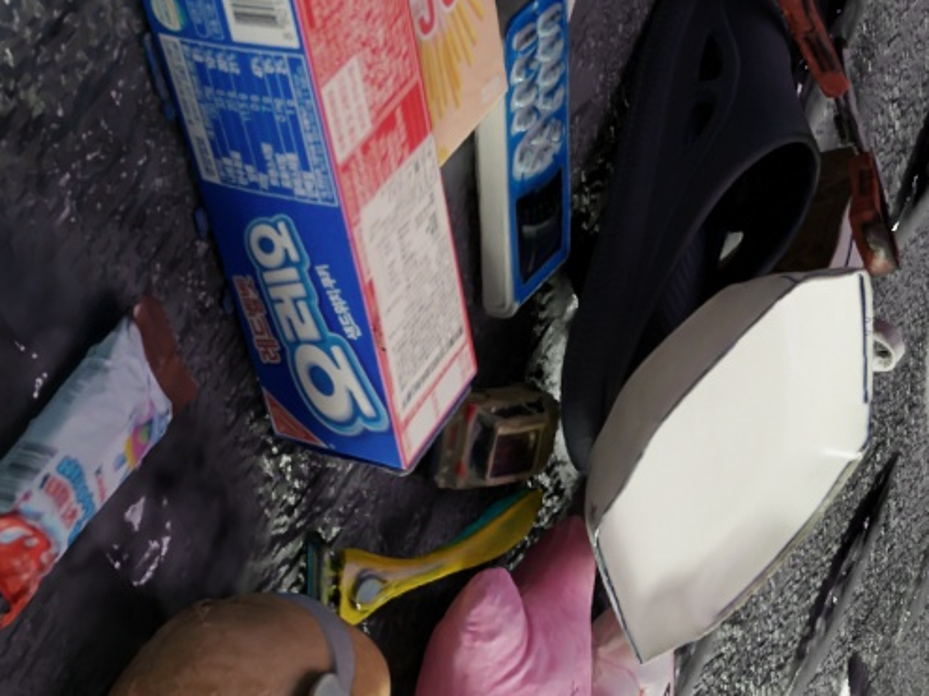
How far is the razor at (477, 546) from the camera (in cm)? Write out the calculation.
Edges: (304, 587), (530, 533)
Real size parallel to the image plane ≈ 9.0 cm
Size in the image = sqrt((530 - 304)^2 + (587 - 533)^2) = 232 px
Focal length ≈ 1720 px
Distance = focal length * real size / size in the image = 1720 * 9.0 / 232 = 66.7 cm
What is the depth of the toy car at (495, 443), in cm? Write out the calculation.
Edges: (439, 437), (555, 436)
Real size parallel to the image plane ≈ 4.8 cm
Size in the image = sqrt((555 - 439)^2 + (437 - 436)^2) = 116 px
Distance = focal length * real size / size in the image = 1720 * 4.8 / 116 = 71.2 cm
